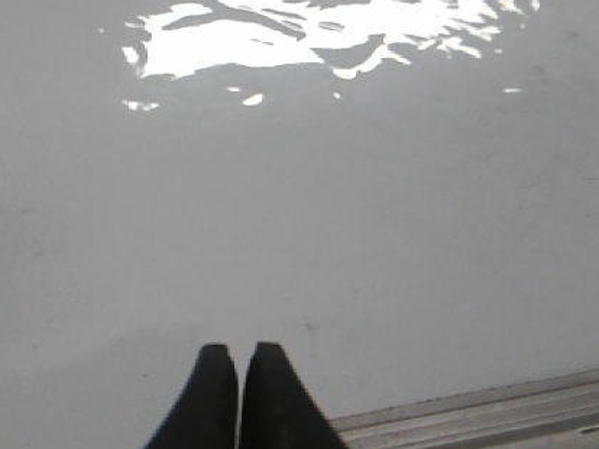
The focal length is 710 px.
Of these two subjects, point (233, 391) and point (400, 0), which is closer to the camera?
point (233, 391)

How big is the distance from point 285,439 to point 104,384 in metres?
0.093

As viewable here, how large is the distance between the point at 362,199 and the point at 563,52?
0.072m

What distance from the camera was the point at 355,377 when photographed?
0.177 meters

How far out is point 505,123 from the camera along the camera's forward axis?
0.196 meters

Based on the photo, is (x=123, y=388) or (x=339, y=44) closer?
(x=123, y=388)

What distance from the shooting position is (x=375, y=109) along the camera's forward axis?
0.622 ft

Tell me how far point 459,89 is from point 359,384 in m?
0.082

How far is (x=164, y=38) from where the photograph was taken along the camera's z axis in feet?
0.592

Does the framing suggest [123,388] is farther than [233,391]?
Yes

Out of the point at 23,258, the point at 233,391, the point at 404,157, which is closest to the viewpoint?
the point at 233,391

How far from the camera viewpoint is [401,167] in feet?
0.619

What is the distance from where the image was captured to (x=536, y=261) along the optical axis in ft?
0.628

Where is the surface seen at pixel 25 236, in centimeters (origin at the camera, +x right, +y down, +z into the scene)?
(-6.6, 0.3, 16.7)

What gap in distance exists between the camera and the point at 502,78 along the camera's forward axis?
19.8 cm

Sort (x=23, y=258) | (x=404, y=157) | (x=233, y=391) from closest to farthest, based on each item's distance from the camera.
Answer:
1. (x=233, y=391)
2. (x=23, y=258)
3. (x=404, y=157)

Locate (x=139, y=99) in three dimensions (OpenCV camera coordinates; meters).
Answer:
(-0.041, -0.032, 0.178)

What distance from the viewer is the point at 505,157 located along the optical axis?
0.638 feet

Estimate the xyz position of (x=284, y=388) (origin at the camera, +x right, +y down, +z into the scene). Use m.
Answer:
(-0.002, 0.022, 0.097)

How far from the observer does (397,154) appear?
7.44 inches

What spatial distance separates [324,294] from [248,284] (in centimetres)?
1.9

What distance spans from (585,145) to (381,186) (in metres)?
0.058

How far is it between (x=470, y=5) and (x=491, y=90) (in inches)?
0.97
